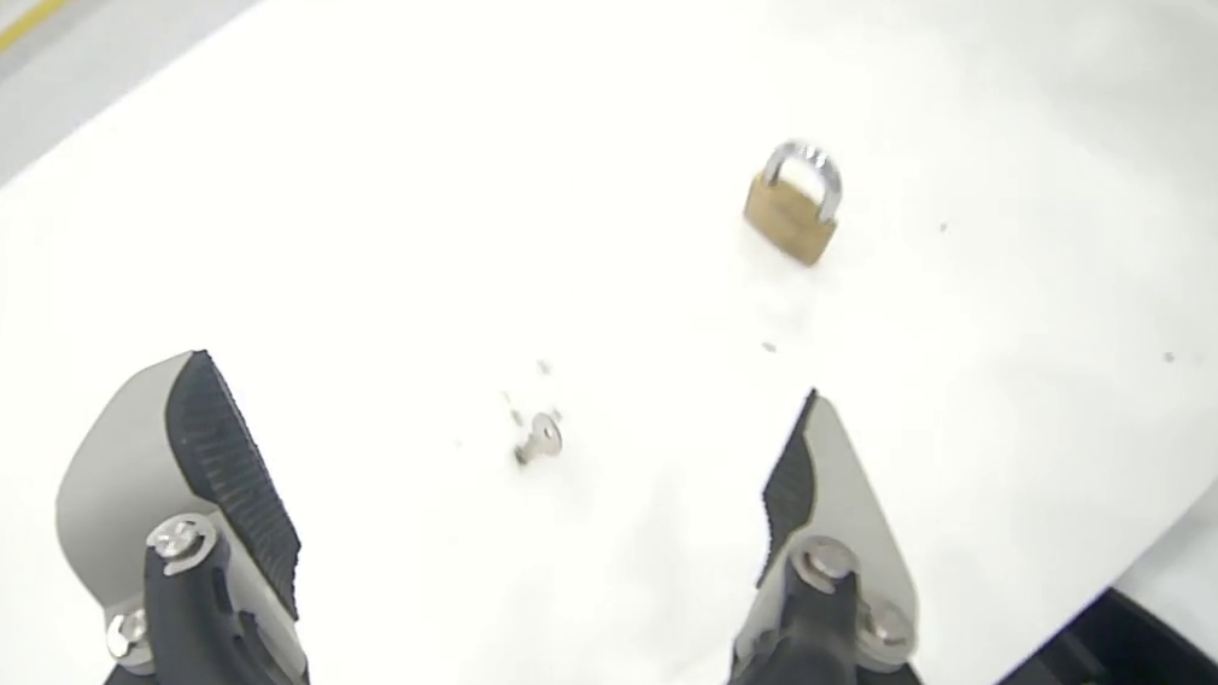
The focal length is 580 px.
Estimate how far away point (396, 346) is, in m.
0.312
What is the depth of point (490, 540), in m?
0.270
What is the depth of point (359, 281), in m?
0.330
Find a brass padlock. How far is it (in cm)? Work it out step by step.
Location: (780, 210)
Endpoints: (772, 242), (825, 153)
Size in the image = sqrt((825 - 772)^2 + (242 - 153)^2) = 104 px
Actual size: about 4.9 cm
Distance = focal length * actual size / size in the image = 580 * 4.9 / 104 = 27.3 cm
